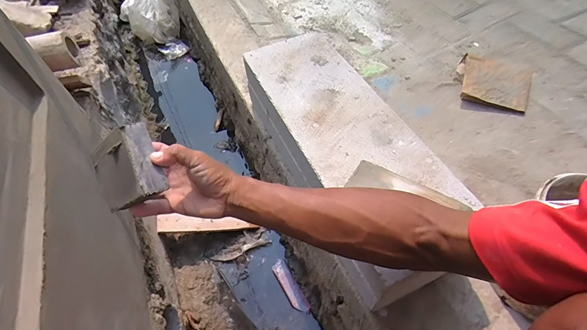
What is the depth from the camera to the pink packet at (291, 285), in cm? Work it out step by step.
Edges: (278, 259), (308, 312)
Physical size across the line of sight ≈ 17.5 cm
Size in the image = √((308 - 278)² + (312 - 259)²) = 61 px
Focal length ≈ 320 px
Distance = focal length × physical size / size in the image = 320 × 17.5 / 61 = 91.8 cm
